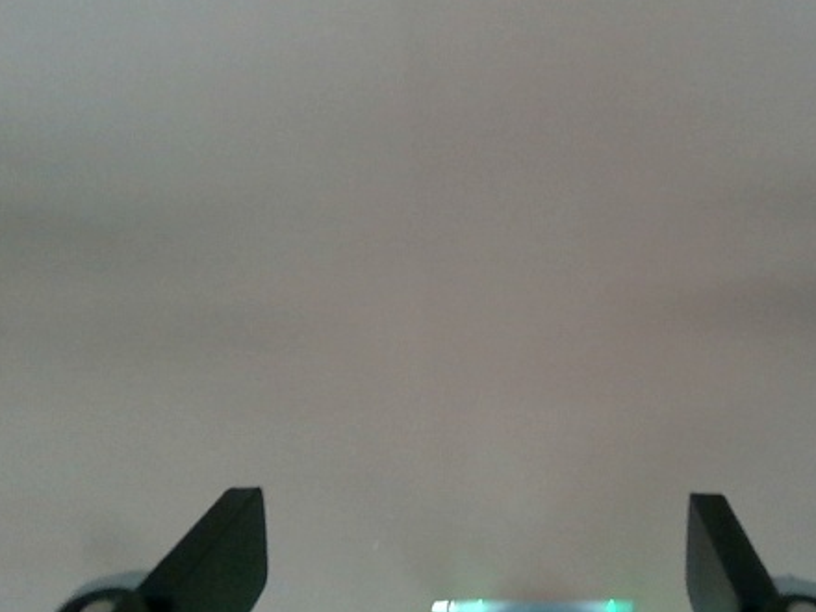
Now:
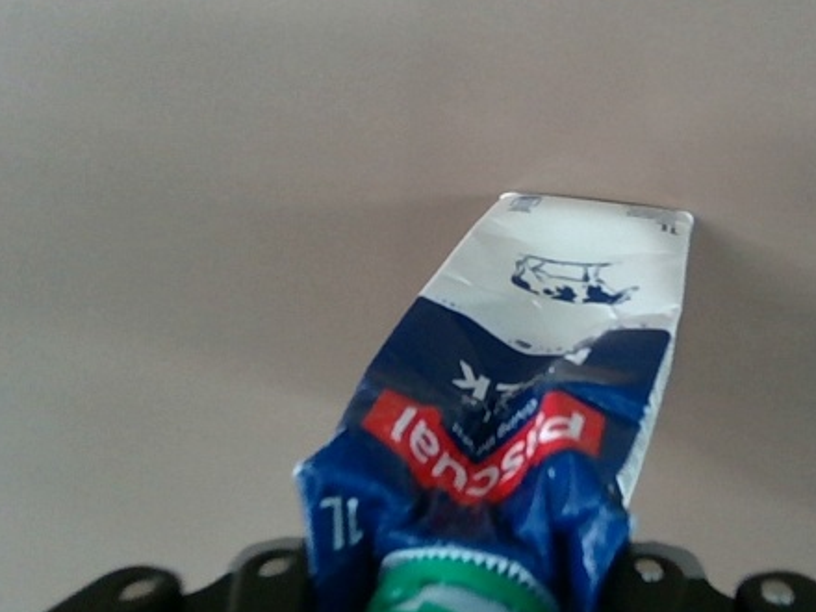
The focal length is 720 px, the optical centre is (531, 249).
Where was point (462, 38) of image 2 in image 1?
[427, 5]
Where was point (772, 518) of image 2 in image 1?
[641, 231]
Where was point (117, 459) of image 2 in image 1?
[254, 315]
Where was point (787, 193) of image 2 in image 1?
[601, 49]
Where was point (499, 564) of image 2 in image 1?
moved
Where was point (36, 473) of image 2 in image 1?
[197, 344]
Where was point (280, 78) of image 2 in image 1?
[333, 47]
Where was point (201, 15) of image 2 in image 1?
[283, 22]
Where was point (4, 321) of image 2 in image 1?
[170, 240]
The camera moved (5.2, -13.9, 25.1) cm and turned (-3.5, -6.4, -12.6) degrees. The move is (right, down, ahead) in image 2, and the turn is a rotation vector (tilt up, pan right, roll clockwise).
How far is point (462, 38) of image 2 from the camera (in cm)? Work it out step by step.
In image 1: (427, 5)
Lens distortion: small
Without the rotation = (427, 5) rotated by (3.5, 6.4, 12.6) degrees = (567, -52)
Disparity in x = 567 - 462 = 105 px
Pixels from centre = 567 - 531 = 36 px
Depth = (focal length * move right - pixels from centre * move ahead) / disparity = (720 * 5.2 - 36 * 25.1) / 105 = (3744 - 903.6) / 105 = 2840.4 / 105 = 27.1 cm
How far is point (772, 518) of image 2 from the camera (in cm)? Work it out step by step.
In image 1: (641, 231)
Lens distortion: small
Without the rotation = (641, 231) rotated by (3.5, 6.4, 12.6) degrees = (731, 220)
Disparity in y = 220 - 518 = -298 px
Pixels from centre = 220 - 249 = -29 px
Depth = (focal length * move down - pixels from centre * move ahead) / disparity = (720 * (-13.9) - (-29) * 25.1) / (-298) = (-10008 - (-727.9)) / (-298) = -9280.1 / (-298) = 31.1 cm
